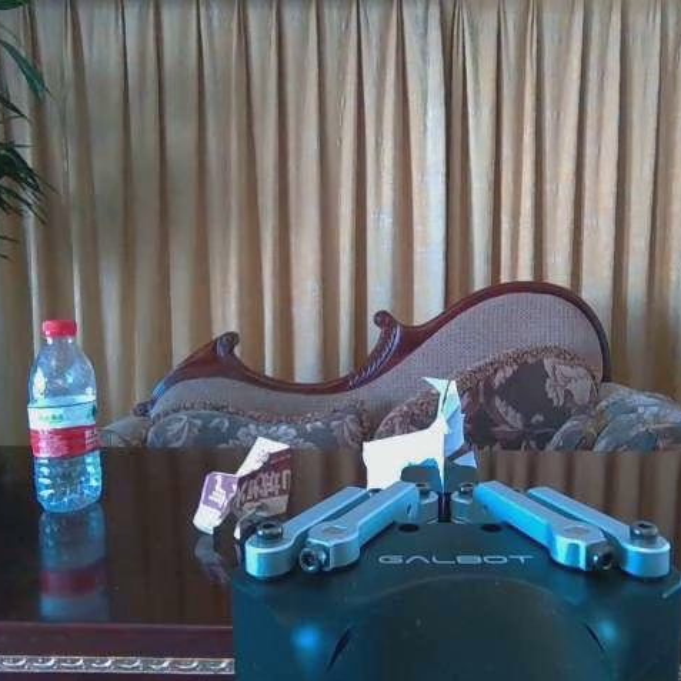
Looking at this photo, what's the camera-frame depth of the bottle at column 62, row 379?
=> That's 586 mm.
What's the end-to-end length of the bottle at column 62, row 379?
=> I make the bottle at column 62, row 379 about 205 mm.
